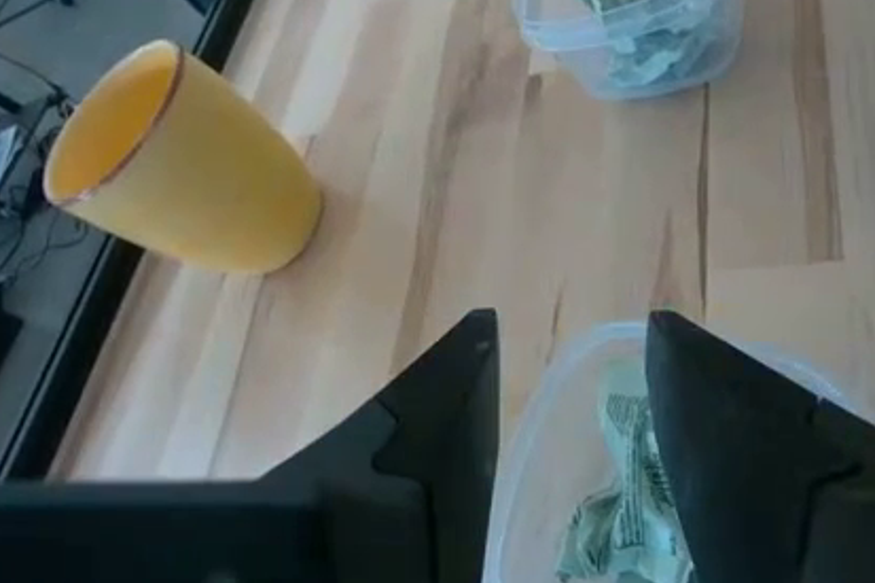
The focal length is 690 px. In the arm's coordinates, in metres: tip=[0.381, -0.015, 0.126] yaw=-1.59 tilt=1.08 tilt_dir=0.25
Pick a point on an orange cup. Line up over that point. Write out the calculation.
Orange cup: pixel (174, 168)
Spot straight below the gripper: (739, 521)
Gap right in the image ~ -0.184 m
Gap up in the image ~ 0.138 m
Image right, in the arm's axes = (cos(yaw), sin(yaw)) = (cos(-1.59), sin(-1.59)) = (-0.019, -1.000)
Image up, in the arm's axes = (-sin(yaw), cos(yaw)) = (1.000, -0.019)
Move = gap right * image right + gap up * image up = -0.184 * (-0.019, -1.000) + 0.138 * (1.000, -0.019) = (0.141, 0.181) m
Target = tip + move = (0.381, -0.015) + (0.141, 0.181) = (0.522, 0.166) m
Length of the move = sqrt(0.141**2 + 0.181**2) = 0.229 m
Already lined up (within 0.02 m)? 0.229 >= 0.02, so no
